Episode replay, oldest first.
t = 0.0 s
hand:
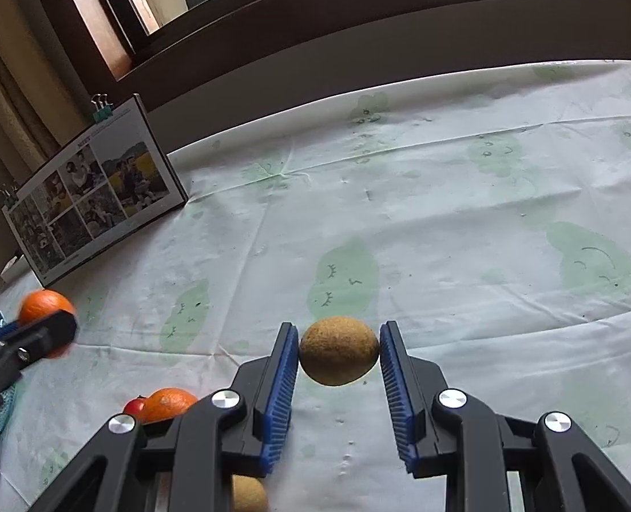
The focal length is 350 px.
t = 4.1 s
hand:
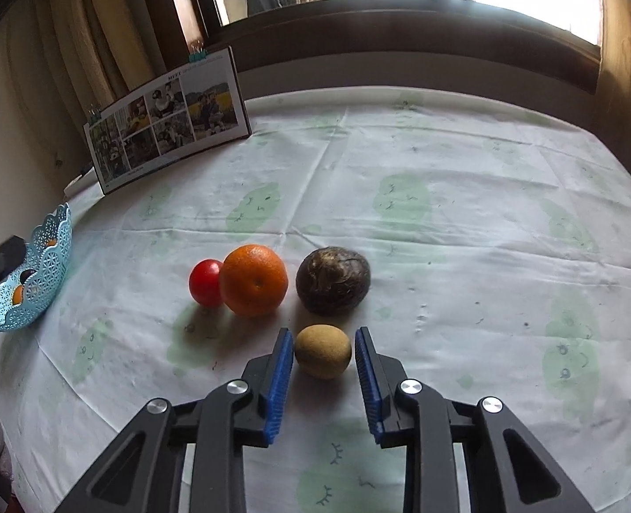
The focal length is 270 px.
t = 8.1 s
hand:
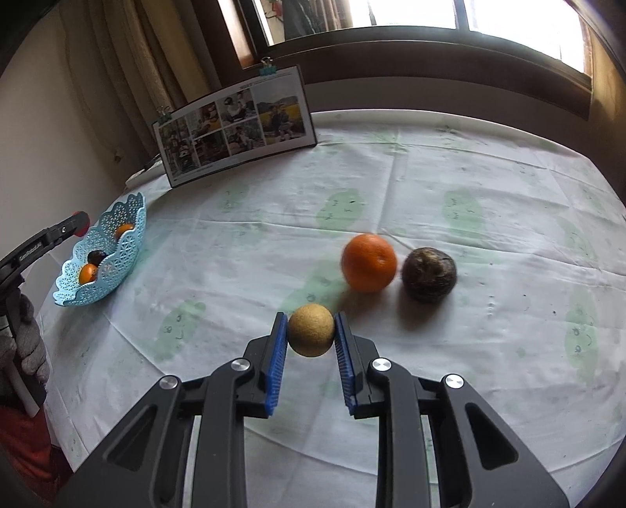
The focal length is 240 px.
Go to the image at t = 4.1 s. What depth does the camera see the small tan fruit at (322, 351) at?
I'd estimate 4.2 inches.
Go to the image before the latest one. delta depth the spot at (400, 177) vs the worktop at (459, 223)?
Estimated 1.8 inches.
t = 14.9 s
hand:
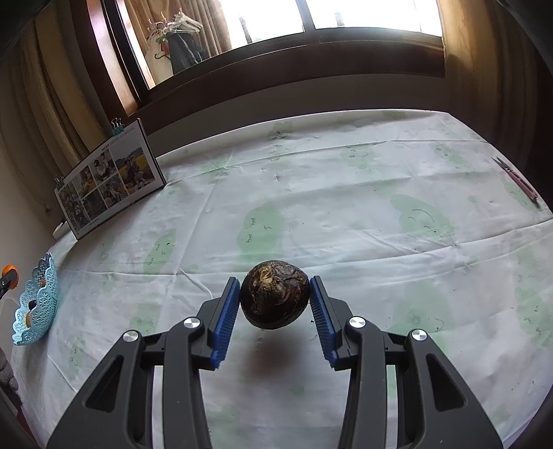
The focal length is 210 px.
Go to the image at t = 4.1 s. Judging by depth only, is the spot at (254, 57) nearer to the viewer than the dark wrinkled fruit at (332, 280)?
No
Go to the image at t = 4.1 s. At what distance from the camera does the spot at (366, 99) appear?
Somewhere near 13.6 inches.
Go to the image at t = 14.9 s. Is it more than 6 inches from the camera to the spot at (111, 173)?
Yes
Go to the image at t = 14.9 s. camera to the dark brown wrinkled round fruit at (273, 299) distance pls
It's about 4.2 inches away.
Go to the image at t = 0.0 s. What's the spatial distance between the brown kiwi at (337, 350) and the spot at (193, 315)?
approx 6.7 inches
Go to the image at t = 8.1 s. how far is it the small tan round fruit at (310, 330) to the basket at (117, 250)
Approximately 9.4 inches.
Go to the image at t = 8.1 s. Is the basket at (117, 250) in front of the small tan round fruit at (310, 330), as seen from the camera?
No
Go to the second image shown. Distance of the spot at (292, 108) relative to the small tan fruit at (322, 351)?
Around 15.1 inches, point to point.
